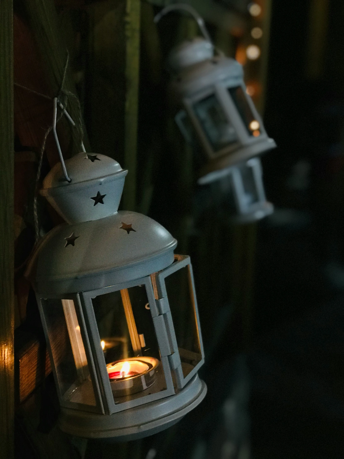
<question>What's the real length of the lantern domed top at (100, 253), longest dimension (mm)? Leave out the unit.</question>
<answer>104</answer>
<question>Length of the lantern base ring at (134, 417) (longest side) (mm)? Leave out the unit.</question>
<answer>102</answer>
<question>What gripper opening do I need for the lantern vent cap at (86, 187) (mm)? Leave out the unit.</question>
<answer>62</answer>
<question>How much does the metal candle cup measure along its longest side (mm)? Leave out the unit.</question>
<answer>40</answer>
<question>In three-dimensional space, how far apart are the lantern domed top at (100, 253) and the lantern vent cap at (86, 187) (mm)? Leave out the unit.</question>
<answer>50</answer>
